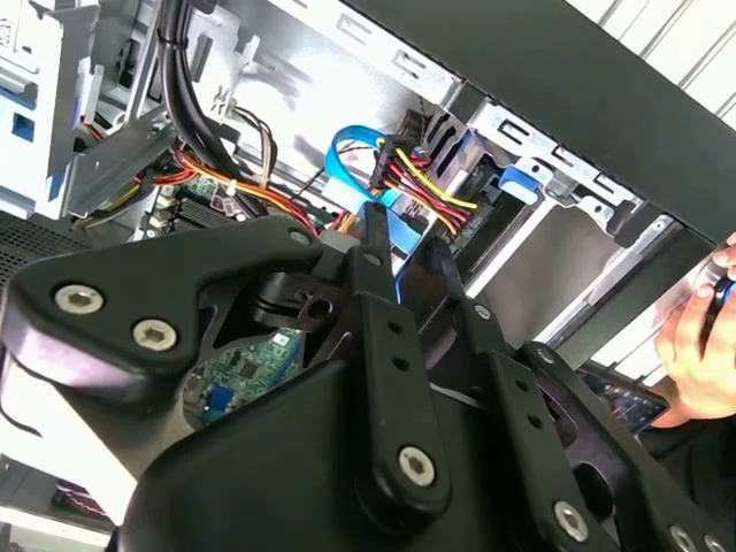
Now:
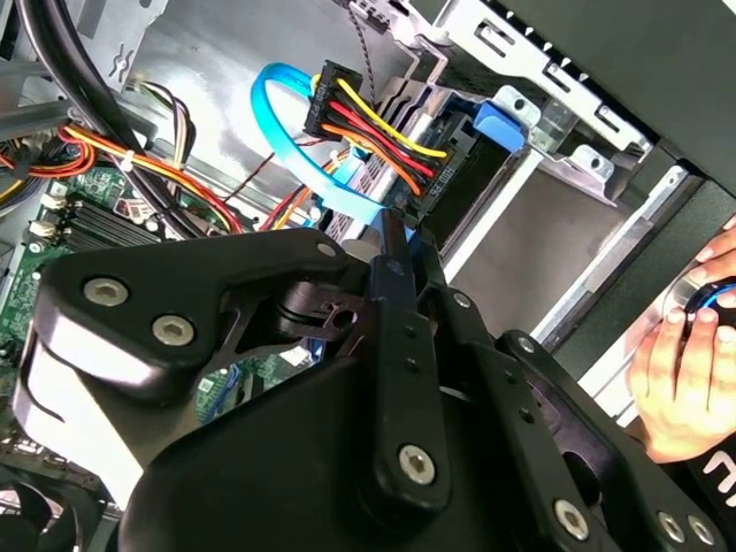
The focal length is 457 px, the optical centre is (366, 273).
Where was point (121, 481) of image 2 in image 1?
on the gripper
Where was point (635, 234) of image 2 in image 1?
[629, 262]
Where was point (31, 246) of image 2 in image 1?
[148, 232]
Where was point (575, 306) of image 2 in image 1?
[576, 315]
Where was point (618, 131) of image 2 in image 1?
[613, 192]
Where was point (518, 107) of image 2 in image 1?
[534, 170]
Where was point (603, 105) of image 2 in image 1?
[600, 174]
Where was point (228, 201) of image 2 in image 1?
[300, 194]
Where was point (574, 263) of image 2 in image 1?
[585, 274]
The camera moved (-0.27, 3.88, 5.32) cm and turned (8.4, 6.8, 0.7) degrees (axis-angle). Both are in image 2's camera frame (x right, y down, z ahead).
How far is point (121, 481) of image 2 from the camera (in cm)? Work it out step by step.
Match in image 1: it moves with the camera, so can't triangulate
Estimated depth ≈ 6.5 cm
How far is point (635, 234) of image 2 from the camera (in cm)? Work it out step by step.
Match in image 1: (629, 262)
Lens distortion: small
Corrected for the turn = (629, 262) rotated by (-8.4, -6.8, -0.7) degrees = (563, 325)
Parallax in y = 325 − 234 = 91 px
Pixels from centre = 325 − 273 = 52 px
Depth = (focal length × move down − pixels from centre × move ahead) / parallax = (457 × 3.88 − 52 × 5.32) / 91 = (1773.16 − 276.64) / 91 = 1496.52 / 91 = 16.4 cm
